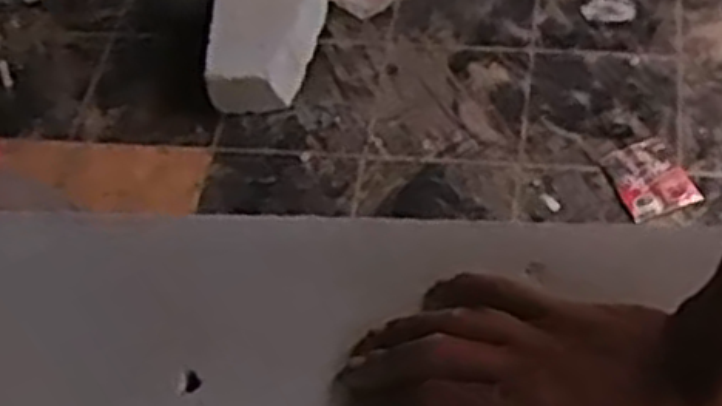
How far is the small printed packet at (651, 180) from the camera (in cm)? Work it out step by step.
Endpoints: (632, 143), (670, 213)
Actual size ≈ 9.8 cm
Size in pixels = sqrt((670 - 632)^2 + (213 - 143)^2) = 80 px
Focal length ≈ 1070 px
Distance = focal length * actual size / size in pixels = 1070 * 9.8 / 80 = 131.1 cm
